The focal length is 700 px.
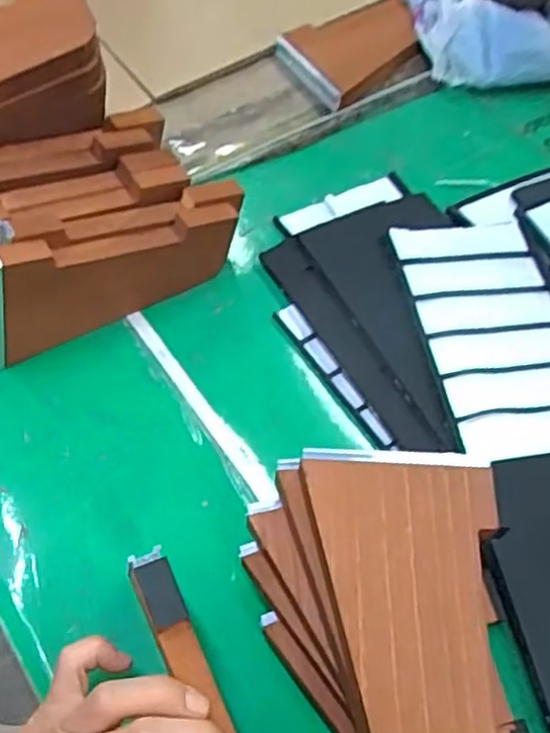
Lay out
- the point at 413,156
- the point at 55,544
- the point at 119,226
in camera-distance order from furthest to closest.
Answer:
1. the point at 413,156
2. the point at 119,226
3. the point at 55,544

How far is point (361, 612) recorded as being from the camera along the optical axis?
0.266 meters

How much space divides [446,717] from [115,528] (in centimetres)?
19.4

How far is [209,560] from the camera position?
36.0cm

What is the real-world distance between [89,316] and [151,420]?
77mm

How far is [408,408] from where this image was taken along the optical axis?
0.417 metres

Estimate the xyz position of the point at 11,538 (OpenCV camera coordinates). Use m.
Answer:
(-0.142, 0.093, 0.350)

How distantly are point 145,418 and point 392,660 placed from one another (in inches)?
8.17

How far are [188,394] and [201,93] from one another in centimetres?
27.5

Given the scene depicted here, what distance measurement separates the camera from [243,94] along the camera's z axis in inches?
22.87

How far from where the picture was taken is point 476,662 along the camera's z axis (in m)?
0.262

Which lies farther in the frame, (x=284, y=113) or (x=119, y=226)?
(x=284, y=113)

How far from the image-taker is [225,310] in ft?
1.498

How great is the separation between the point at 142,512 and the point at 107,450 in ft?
0.143

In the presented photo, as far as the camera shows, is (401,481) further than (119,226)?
No

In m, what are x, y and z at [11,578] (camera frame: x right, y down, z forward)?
(-0.138, 0.112, 0.338)

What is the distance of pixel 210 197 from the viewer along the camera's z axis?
1.470 ft

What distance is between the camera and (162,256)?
0.431 metres

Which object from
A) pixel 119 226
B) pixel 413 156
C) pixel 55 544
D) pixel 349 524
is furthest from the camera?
pixel 413 156

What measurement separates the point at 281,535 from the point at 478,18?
45.3 cm

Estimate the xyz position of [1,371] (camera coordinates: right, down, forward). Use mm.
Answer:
(-168, 5, 412)

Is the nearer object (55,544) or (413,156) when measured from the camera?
(55,544)

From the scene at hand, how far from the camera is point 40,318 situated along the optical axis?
1.324 ft
